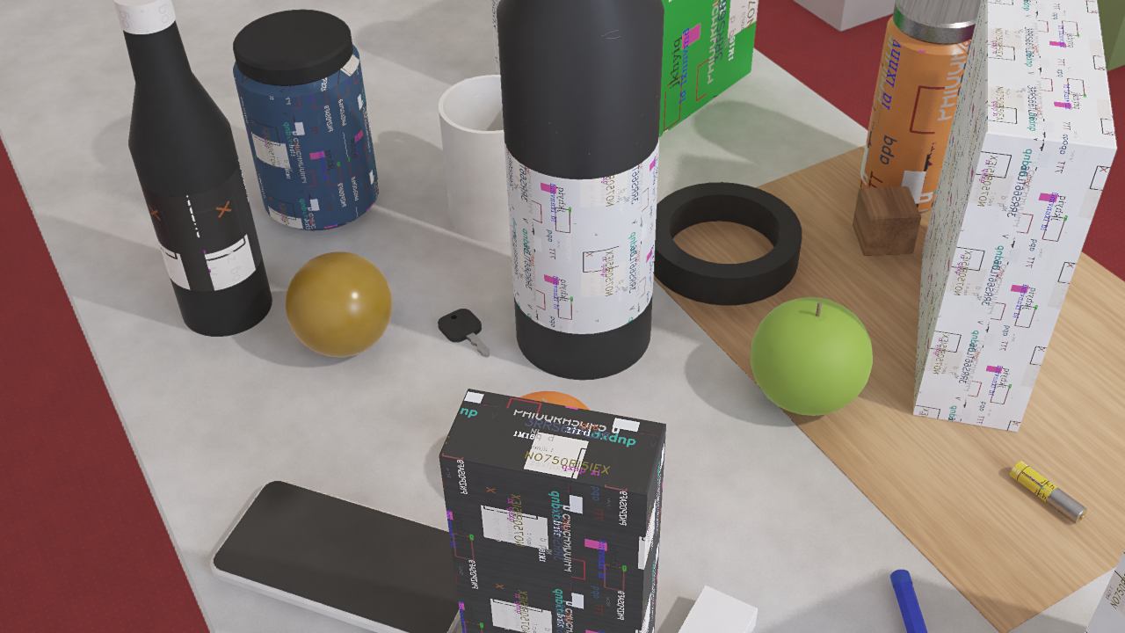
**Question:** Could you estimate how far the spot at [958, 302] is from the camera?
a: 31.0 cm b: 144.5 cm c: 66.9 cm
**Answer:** c

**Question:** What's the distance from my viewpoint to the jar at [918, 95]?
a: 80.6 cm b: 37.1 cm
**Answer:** a

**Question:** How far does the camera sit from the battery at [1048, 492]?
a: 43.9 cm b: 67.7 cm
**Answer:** b

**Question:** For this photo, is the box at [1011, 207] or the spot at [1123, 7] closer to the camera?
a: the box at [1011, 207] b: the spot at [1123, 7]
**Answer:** a

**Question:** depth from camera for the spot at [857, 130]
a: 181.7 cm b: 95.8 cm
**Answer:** b

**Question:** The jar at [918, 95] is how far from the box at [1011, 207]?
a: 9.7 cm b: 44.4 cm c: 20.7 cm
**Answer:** c

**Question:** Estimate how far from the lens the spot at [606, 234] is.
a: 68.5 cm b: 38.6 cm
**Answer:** a

